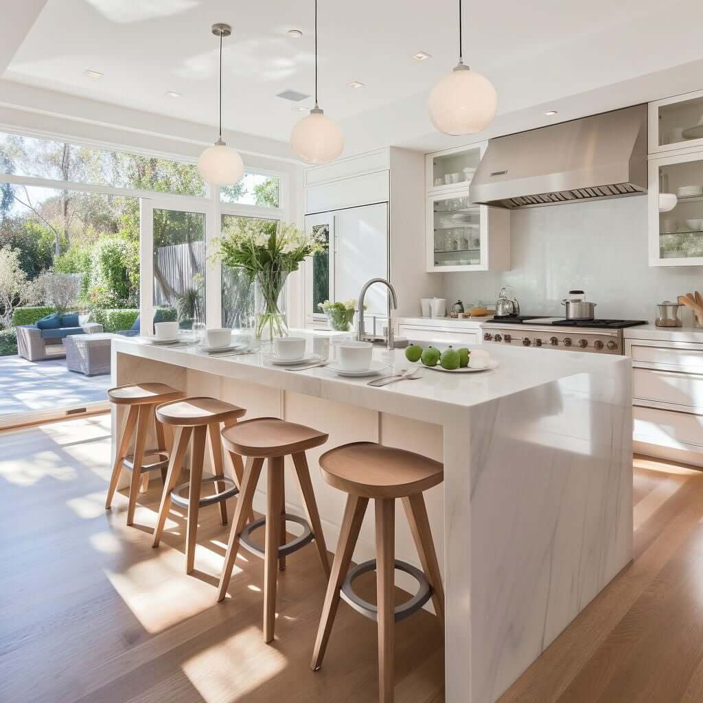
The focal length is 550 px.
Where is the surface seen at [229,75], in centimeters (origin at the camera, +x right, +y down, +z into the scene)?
(-89, -201, 399)

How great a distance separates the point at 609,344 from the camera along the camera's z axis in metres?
3.68

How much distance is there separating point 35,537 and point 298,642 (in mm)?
1519

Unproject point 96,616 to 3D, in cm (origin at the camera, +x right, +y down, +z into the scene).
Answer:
(-91, 94, 195)

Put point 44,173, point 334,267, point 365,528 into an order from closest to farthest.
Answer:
point 365,528, point 44,173, point 334,267

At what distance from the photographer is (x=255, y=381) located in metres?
2.12

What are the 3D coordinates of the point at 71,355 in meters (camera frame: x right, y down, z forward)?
(-2.50, 0.03, 4.89)

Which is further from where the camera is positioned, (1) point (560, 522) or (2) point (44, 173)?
(2) point (44, 173)

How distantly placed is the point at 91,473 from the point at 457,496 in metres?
2.82

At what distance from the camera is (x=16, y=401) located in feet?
15.2

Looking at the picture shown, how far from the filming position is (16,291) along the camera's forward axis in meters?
4.47

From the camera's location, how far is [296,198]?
615 centimetres

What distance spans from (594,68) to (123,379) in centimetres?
352

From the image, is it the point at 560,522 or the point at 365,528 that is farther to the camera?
the point at 365,528

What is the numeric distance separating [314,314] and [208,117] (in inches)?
84.2

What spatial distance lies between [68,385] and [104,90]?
252 centimetres

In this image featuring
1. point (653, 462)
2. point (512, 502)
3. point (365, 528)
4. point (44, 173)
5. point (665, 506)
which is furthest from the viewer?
point (44, 173)

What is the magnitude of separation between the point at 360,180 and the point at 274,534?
401cm

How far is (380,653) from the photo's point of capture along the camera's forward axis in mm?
1508

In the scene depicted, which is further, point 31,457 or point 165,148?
point 165,148

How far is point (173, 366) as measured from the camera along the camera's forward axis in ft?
11.2

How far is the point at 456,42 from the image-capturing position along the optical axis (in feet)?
11.5

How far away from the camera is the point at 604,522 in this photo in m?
2.09
